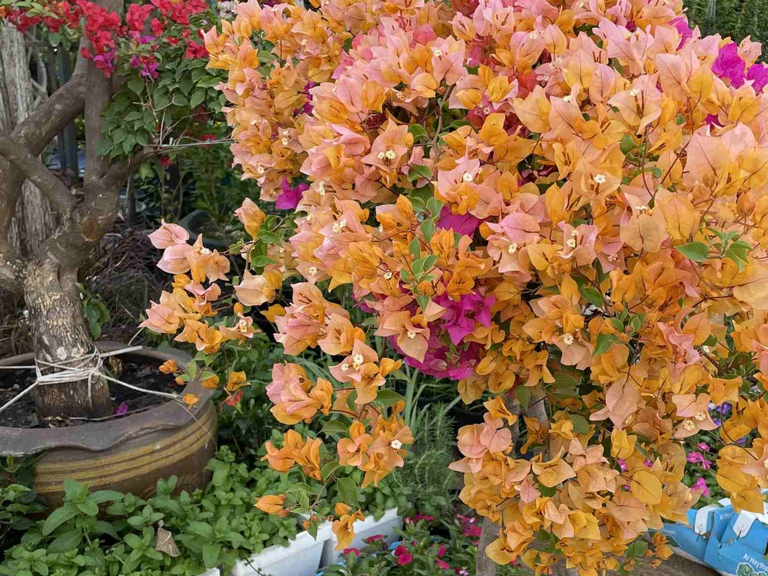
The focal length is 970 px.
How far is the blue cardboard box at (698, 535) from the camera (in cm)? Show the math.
Edge pixels: (672, 551), (734, 512)
Physical span: about 21.3 cm
Span in pixels = sqrt((734 - 672)^2 + (551 - 512)^2) = 73 px
Depth = focal length * physical span / span in pixels = 970 * 21.3 / 73 = 283.0 cm
